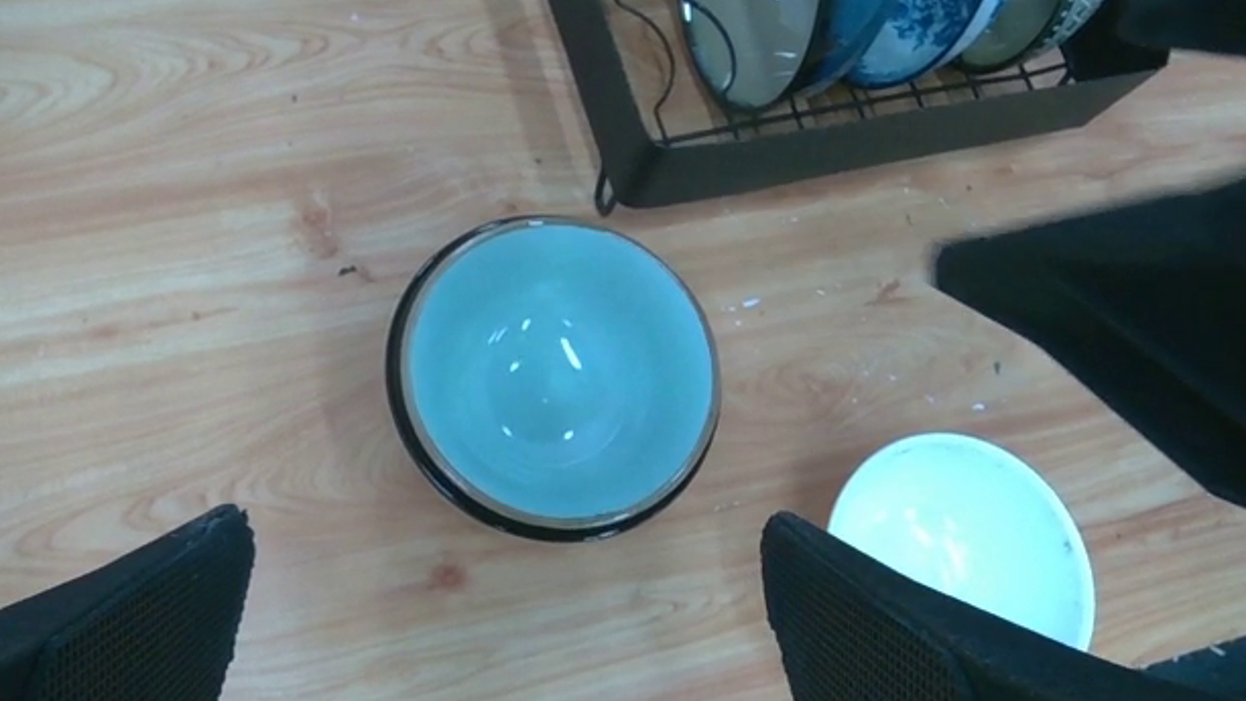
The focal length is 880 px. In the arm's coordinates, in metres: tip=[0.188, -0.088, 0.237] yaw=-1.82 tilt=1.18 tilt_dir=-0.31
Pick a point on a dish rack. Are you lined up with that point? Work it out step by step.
Dish rack: at (686, 151)
Where the gripper would land, going straight down: (426, 618)
Offset right in the picture ≈ 0.091 m
Offset up in the picture ≈ 0.184 m
Picture right, in the arm's axes = (cos(yaw), sin(yaw)) = (cos(-1.82), sin(-1.82)) = (-0.247, -0.969)
Picture up, in the arm's axes = (-sin(yaw), cos(yaw)) = (0.969, -0.247)
Move = offset right · picture right + offset up · picture up = 0.091 · (-0.247, -0.969) + 0.184 · (0.969, -0.247) = (0.156, -0.134) m
Target = tip + move = (0.188, -0.088) + (0.156, -0.134) = (0.344, -0.222) m
Length of the move = √(0.156² + (-0.134)²) = 0.206 m
Lined up (within 0.02 m)? 0.206 ≥ 0.02, so no
